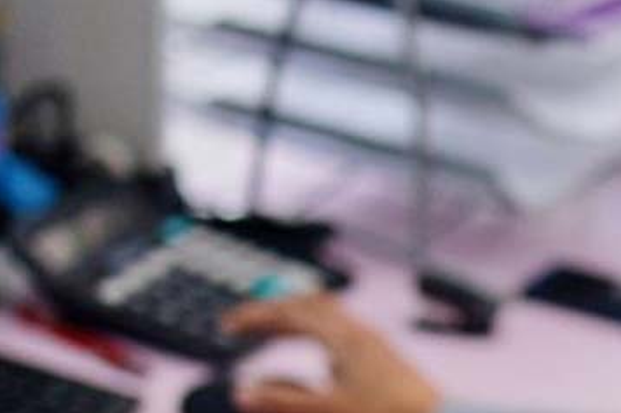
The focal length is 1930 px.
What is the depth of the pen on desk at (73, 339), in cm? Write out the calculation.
Edge pixels: (17, 306), (143, 366)
Physical size across the view ≈ 10.6 cm
Size in pixels = sqrt((143 - 17)^2 + (366 - 306)^2) = 140 px
Depth = focal length * physical size / size in pixels = 1930 * 10.6 / 140 = 146.1 cm
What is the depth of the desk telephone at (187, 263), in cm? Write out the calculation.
Edge pixels: (16, 239), (257, 345)
Physical size across the view ≈ 21.2 cm
Size in pixels = sqrt((257 - 16)^2 + (345 - 239)^2) = 263 px
Depth = focal length * physical size / size in pixels = 1930 * 21.2 / 263 = 155.6 cm
